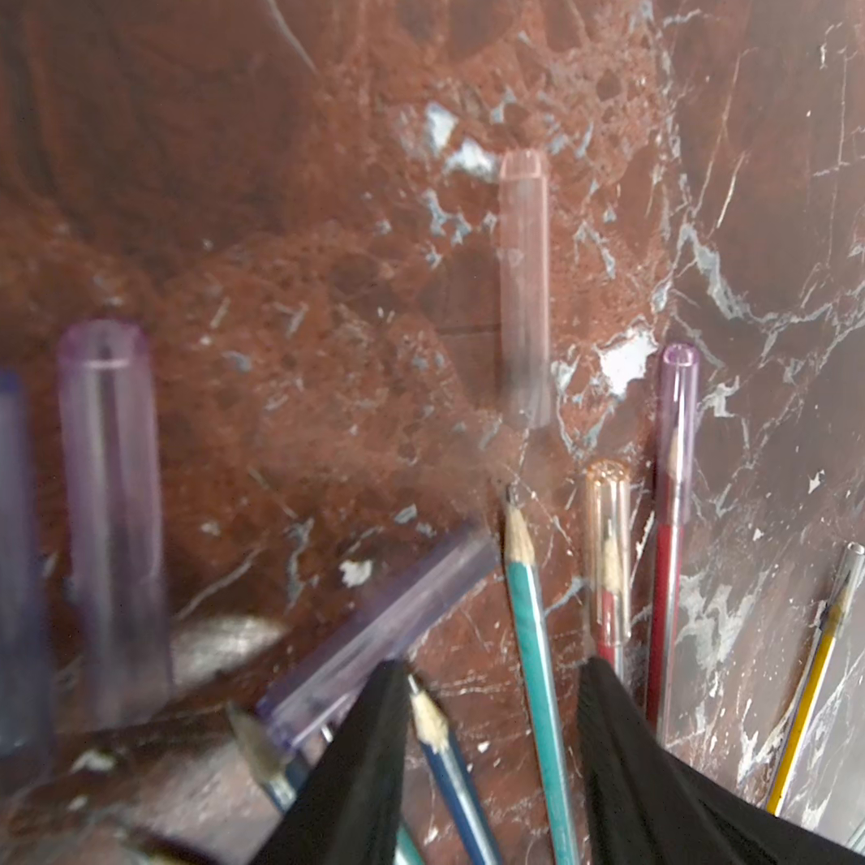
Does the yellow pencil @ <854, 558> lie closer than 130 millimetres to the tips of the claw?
No
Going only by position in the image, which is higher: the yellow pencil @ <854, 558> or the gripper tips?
The yellow pencil @ <854, 558>
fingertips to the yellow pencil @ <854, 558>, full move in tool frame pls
Right 193 millimetres, then down 122 millimetres, then forward 154 millimetres
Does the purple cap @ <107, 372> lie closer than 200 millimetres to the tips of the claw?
Yes
